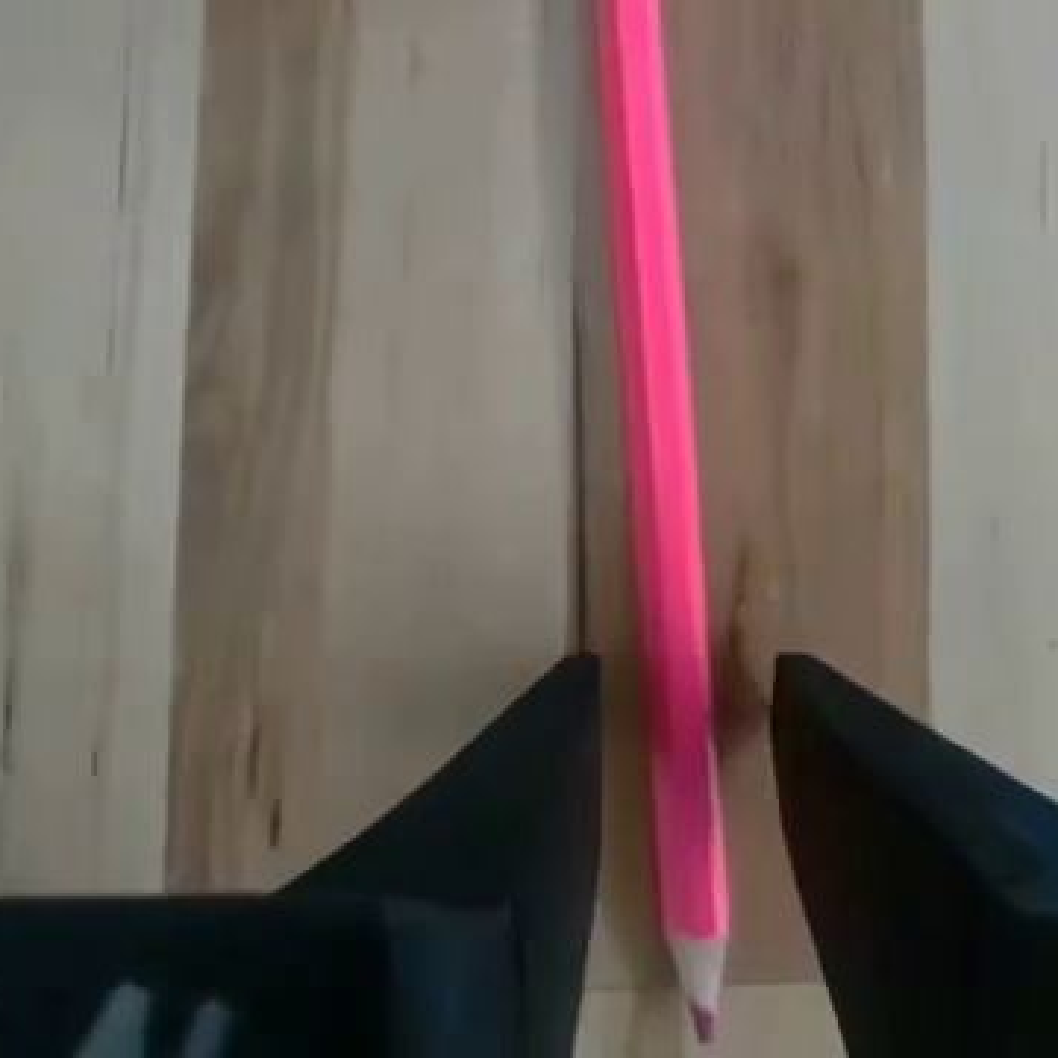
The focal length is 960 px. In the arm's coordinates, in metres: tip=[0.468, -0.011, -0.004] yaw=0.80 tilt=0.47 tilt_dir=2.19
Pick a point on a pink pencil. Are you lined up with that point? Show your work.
Pink pencil: at (650, 442)
Where the gripper would land: (700, 695)
Gap right in the picture ≈ -0.007 m
Gap up in the picture ≈ 0.028 m
Picture right, in the arm's axes = (cos(yaw), sin(yaw)) = (cos(0.80), sin(0.80)) = (0.697, 0.717)
Picture up, in the arm's axes = (-sin(yaw), cos(yaw)) = (-0.717, 0.697)
Move = gap right * picture right + gap up * picture up = -0.007 * (0.697, 0.717) + 0.028 * (-0.717, 0.697) = (-0.025, 0.014) m
Goal = tip + move = (0.468, -0.011) + (-0.025, 0.014) = (0.443, 0.003) m
Length of the move = sqrt((-0.025)^2 + 0.014^2) = 0.029 m
Lined up (within 0.02 m)? 0.029 >= 0.02, so no
